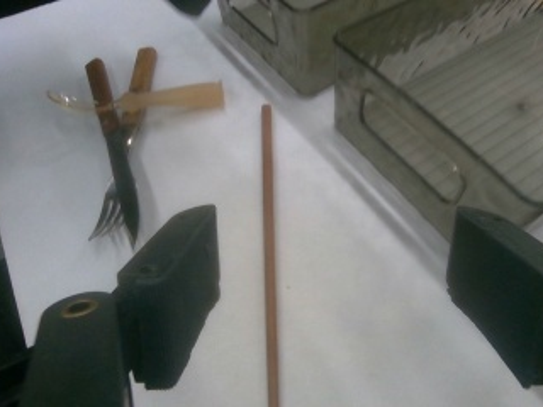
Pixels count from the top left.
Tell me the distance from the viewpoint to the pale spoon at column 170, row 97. Measured from the camera, the pale spoon at column 170, row 97 is 29.8 cm away.
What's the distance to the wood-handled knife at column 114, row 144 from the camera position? In this image, the depth of the wood-handled knife at column 114, row 144 is roughly 28.8 cm.
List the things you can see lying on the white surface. Knife, fork, pale-handled utensil, thin brown stick, two clear grey bins
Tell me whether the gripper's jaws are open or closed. The gripper's jaws are open, with a gap between them.
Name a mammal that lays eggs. The platypus is a mammal that lays eggs.
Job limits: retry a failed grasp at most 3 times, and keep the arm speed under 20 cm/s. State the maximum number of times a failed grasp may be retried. A failed grasp may be retried at most 3 times.
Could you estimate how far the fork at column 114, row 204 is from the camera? The picture puts the fork at column 114, row 204 at a depth of 26.9 cm.
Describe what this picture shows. A gripper with dark jaws is over a white surface that holds a thin brown stick, a small pile of crossed cutlery and two see-through grey bins.
